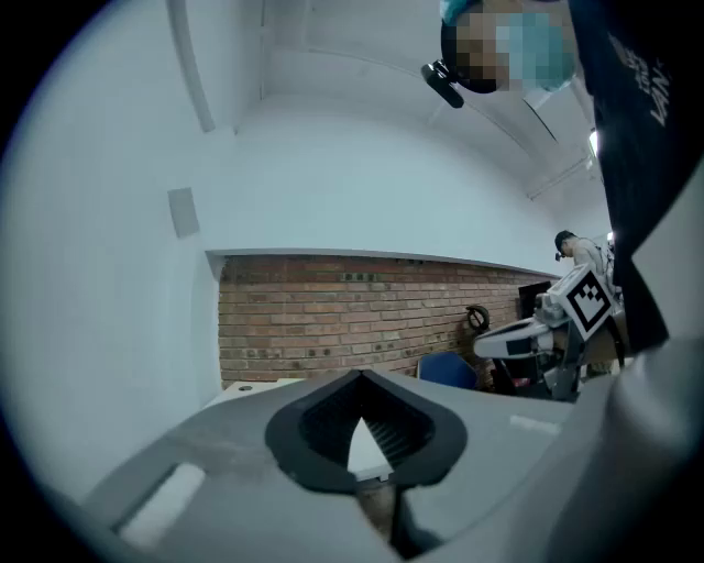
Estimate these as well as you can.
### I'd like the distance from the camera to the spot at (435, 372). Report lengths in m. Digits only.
0.868

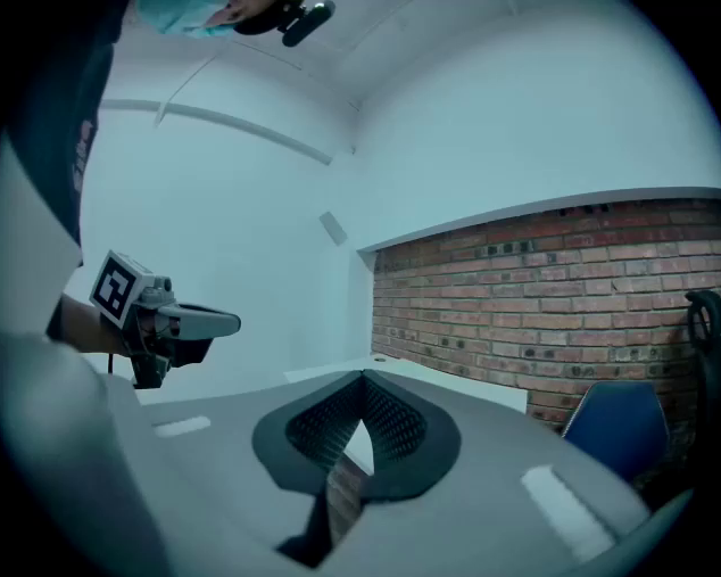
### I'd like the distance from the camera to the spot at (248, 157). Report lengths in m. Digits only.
0.780

